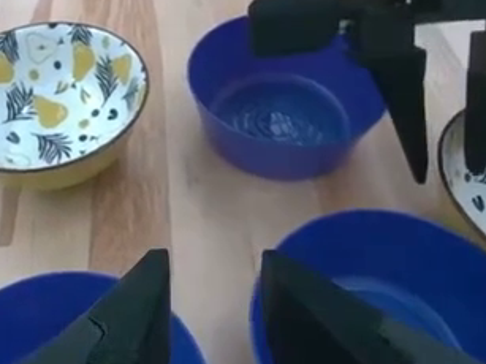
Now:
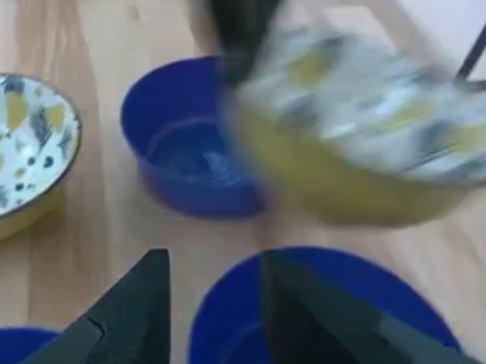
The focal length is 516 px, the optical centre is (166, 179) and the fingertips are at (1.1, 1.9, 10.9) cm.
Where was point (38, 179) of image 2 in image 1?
[102, 131]
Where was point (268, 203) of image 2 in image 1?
[335, 165]
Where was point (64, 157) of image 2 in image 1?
[128, 110]
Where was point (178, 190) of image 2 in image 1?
[242, 148]
